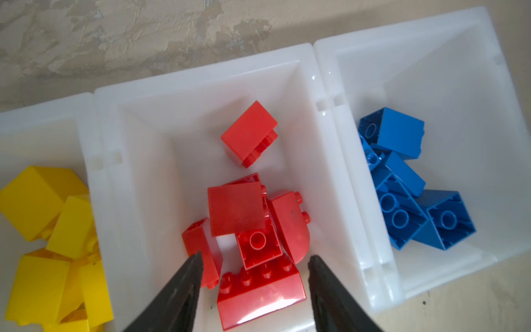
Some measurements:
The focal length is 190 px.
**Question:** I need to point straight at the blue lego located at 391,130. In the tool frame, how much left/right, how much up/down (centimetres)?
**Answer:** 11.1 centimetres to the right / 4.0 centimetres up

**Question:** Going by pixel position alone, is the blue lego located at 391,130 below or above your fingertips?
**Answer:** above

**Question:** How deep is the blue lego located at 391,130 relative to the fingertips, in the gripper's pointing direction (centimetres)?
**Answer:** 8.6 centimetres

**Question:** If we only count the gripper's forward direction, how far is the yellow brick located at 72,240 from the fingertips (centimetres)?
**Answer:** 2.1 centimetres

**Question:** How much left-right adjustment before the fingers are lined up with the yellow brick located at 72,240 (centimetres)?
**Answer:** 11.7 centimetres to the left

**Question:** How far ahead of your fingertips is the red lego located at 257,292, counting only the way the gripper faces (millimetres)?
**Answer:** 18 millimetres

